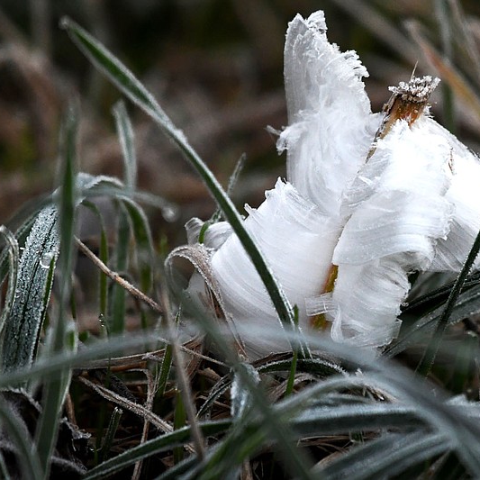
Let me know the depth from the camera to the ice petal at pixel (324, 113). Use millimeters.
326 millimeters

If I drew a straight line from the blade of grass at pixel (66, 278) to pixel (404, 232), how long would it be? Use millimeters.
80 millimeters

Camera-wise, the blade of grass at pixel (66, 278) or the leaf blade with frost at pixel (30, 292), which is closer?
the blade of grass

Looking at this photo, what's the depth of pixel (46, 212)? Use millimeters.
335 millimeters

